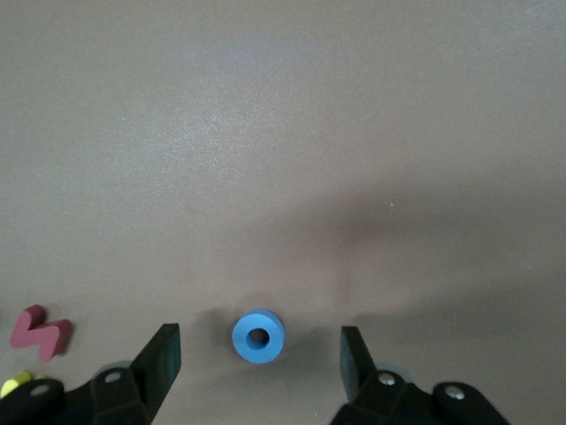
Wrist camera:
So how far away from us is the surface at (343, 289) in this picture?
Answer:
Roughly 0.166 metres
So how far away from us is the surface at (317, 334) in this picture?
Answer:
Roughly 0.170 metres
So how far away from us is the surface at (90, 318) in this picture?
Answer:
Roughly 0.183 metres
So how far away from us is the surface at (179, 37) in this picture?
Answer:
Roughly 0.162 metres
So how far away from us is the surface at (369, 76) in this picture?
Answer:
Roughly 0.154 metres
